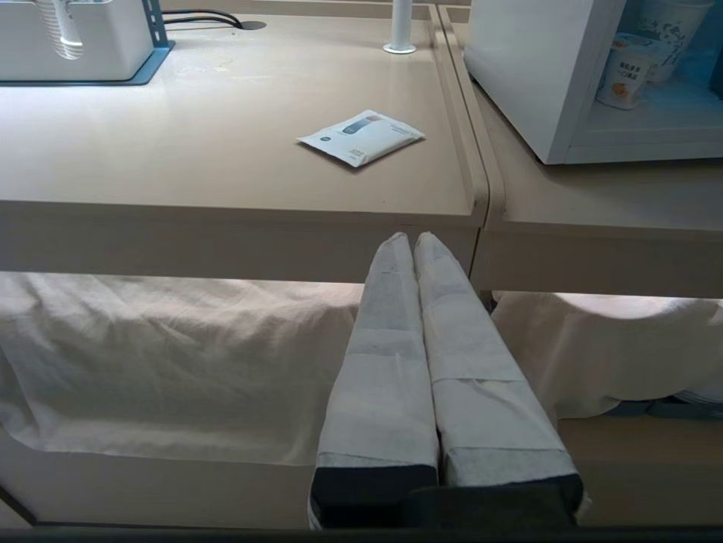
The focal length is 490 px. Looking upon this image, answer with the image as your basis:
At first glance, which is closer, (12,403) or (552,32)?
(552,32)

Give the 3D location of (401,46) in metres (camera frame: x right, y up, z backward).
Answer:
(0.066, 0.379, -0.829)

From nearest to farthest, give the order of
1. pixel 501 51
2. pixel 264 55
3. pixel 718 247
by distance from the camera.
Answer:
pixel 718 247 < pixel 501 51 < pixel 264 55

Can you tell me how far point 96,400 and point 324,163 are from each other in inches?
24.24

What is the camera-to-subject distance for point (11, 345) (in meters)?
0.807

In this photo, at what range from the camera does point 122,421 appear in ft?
2.783

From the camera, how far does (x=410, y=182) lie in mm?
521

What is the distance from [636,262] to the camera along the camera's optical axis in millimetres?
509

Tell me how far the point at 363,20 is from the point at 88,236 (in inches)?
27.73

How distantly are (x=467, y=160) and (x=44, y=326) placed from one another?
722 mm

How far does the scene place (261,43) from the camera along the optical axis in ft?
2.808

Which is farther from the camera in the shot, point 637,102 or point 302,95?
point 302,95

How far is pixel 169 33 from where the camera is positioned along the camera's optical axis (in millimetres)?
883

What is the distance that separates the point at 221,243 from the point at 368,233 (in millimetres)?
153

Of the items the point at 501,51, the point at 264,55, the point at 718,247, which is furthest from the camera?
the point at 264,55

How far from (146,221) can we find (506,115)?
1.450 feet

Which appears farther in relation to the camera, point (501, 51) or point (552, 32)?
point (501, 51)

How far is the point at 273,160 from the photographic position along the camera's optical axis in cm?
54.9

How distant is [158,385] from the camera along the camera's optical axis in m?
0.821

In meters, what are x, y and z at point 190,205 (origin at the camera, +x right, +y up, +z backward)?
(-0.167, 0.064, -0.481)

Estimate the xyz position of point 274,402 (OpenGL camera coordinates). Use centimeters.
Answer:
(-14.5, -21.7, -81.4)

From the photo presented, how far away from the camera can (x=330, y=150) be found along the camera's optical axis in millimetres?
556

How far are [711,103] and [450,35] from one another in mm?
420
